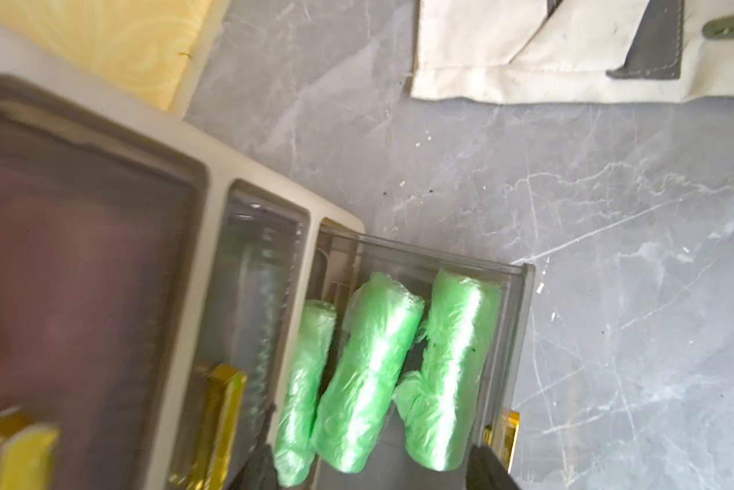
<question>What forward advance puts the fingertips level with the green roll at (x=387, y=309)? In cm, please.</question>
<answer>Still 12.4 cm.</answer>
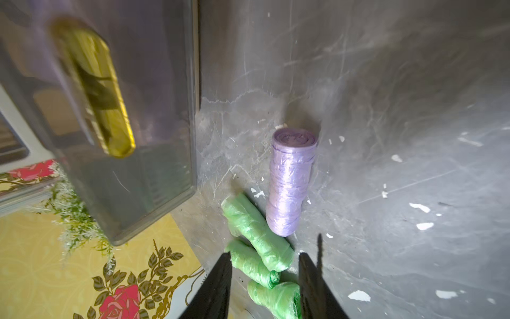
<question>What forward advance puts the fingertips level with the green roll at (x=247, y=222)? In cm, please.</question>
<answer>Still 11.2 cm.</answer>
